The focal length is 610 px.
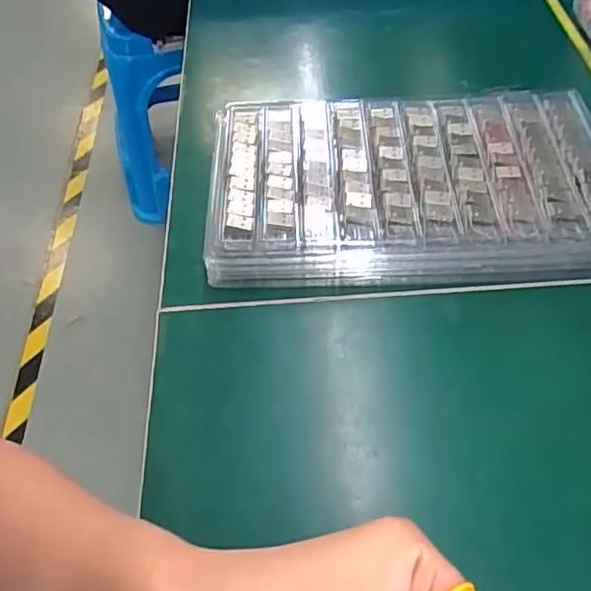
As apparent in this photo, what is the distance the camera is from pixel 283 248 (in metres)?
0.415

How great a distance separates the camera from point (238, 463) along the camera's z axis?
0.360 metres

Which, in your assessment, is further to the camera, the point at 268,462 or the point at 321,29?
the point at 321,29

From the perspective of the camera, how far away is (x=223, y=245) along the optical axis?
16.37 inches

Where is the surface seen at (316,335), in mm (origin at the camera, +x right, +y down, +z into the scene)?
(14, 27, 406)

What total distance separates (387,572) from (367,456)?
15.3 cm

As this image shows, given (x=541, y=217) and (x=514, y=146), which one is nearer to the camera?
(x=541, y=217)

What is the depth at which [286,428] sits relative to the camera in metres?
0.367

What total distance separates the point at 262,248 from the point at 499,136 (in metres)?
0.210

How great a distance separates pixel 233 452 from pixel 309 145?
0.244m

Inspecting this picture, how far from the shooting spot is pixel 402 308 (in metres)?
0.418

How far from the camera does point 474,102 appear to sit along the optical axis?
1.611 ft

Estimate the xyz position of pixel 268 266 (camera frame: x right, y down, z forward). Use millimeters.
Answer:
(-19, -20, 421)

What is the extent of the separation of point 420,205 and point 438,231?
0.081ft

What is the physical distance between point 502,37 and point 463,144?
40.8cm

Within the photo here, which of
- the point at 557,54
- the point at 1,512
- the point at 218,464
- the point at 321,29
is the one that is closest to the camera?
the point at 1,512

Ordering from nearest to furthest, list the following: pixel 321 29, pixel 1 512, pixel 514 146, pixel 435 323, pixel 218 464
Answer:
1. pixel 1 512
2. pixel 218 464
3. pixel 435 323
4. pixel 514 146
5. pixel 321 29

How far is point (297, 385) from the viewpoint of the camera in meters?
0.381

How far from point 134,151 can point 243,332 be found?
117.6cm

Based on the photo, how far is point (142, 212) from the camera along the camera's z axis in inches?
61.95

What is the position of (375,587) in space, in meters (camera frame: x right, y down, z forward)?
(0.026, 0.096, 0.203)

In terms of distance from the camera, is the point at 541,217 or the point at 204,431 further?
the point at 541,217

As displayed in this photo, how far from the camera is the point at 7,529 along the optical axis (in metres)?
0.280
